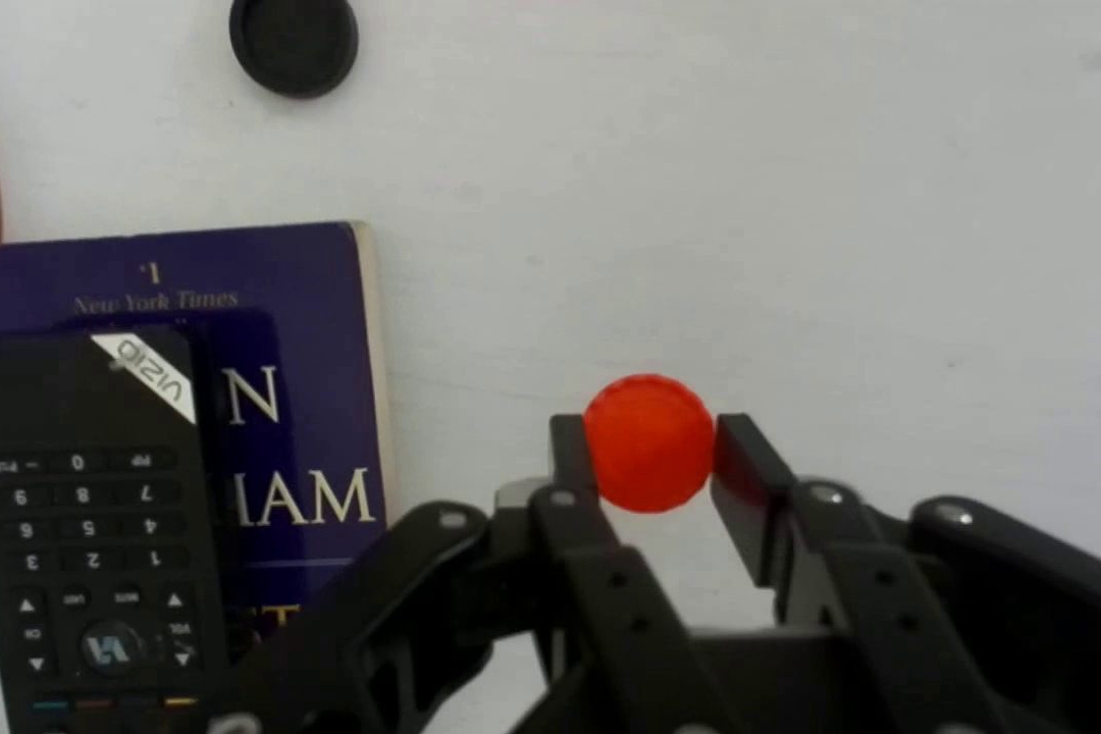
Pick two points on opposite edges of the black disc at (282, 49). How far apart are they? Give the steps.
Real size: about 3.1 cm
Edge pixels: (232, 49), (357, 49)
Apparent size = 357 - 232 = 125 px
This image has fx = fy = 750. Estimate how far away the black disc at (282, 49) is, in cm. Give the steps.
Depth = focal length * real size / apparent size = 750 * 3.1 / 125 = 18.6 cm
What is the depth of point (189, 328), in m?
0.163
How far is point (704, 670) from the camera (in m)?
0.079
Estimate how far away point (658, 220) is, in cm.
20.0
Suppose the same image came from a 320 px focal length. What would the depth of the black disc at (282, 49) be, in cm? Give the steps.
Depth = focal length * real size / apparent size = 320 * 3.1 / 125 = 7.9 cm
